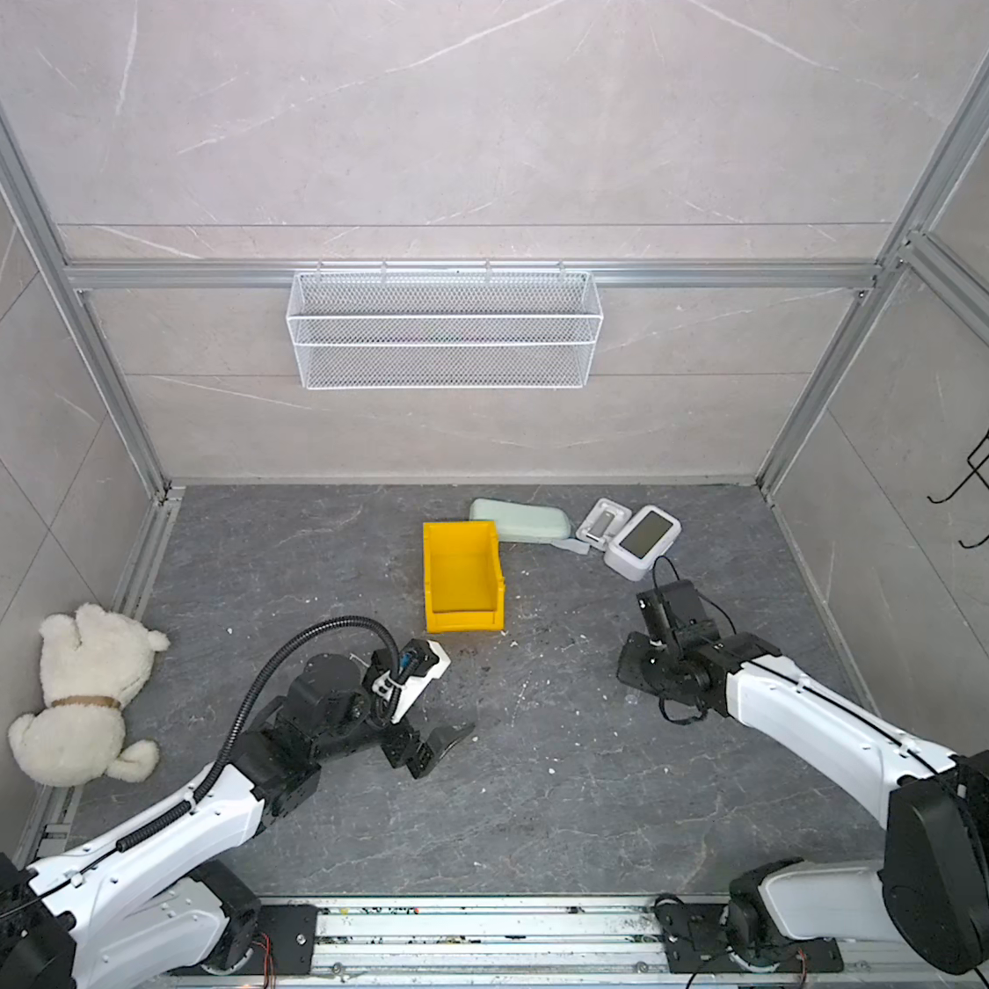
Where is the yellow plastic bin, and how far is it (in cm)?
(462, 570), 113.7 cm
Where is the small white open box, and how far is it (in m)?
(599, 528), 1.144 m
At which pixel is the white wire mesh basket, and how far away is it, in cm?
(345, 342), 102.3 cm
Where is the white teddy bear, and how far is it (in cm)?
(94, 658), 88.6 cm
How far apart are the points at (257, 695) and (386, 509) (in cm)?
64.9
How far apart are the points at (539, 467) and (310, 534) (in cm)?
46.1
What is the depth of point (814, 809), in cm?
85.3
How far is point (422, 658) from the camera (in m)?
0.662
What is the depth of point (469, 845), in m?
0.823
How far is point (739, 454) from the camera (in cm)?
123.9
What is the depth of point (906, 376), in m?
0.952
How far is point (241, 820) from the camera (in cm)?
55.6
